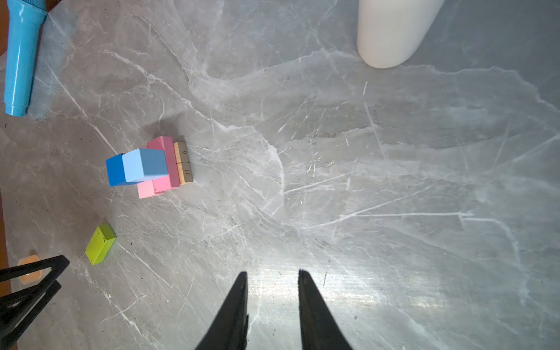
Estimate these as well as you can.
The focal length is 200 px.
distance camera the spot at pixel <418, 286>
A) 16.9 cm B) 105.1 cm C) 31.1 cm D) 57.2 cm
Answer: A
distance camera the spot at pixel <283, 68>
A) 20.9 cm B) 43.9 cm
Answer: A
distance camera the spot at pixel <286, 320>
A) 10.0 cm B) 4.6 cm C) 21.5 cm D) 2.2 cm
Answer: C
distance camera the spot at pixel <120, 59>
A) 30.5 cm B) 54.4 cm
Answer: A
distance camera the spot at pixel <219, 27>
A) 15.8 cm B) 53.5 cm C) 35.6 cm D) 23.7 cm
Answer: D
